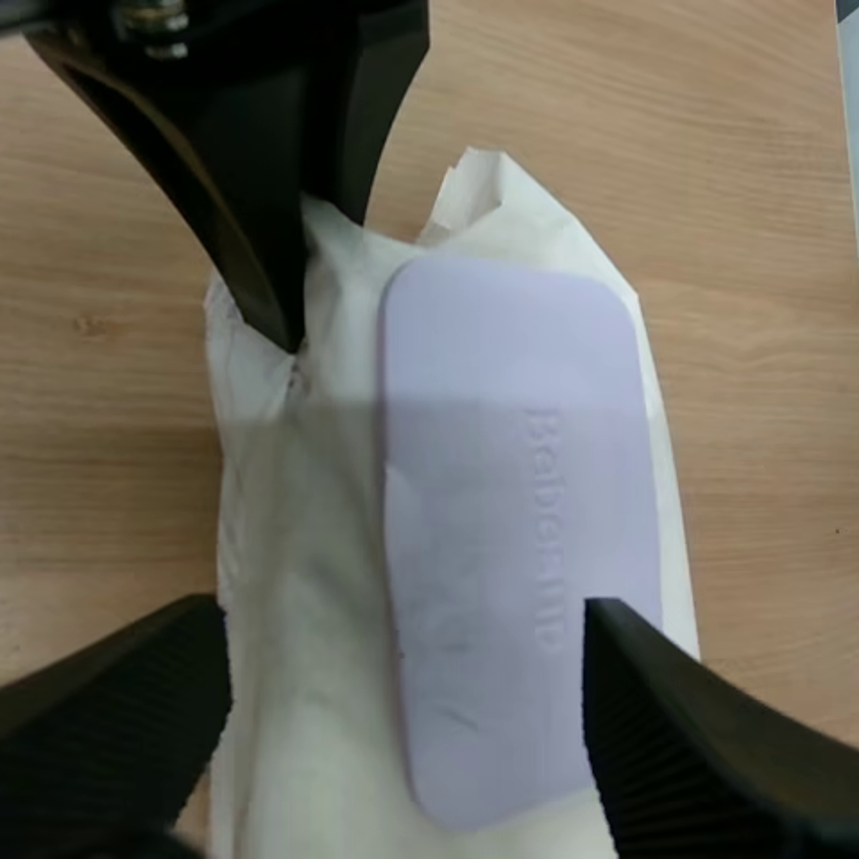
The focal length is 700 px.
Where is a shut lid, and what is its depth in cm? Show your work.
Location: (514, 539)
Edge pixels: (507, 263), (535, 806)
Span in pixels = sqrt((535 - 507)**2 + (806 - 263)**2) = 544 px
Real span ~ 11.5 cm
Distance = focal length * real span / span in pixels = 700 * 11.5 / 544 = 14.8 cm
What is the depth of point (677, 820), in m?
0.074
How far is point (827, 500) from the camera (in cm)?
30.4
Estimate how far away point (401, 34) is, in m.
0.117
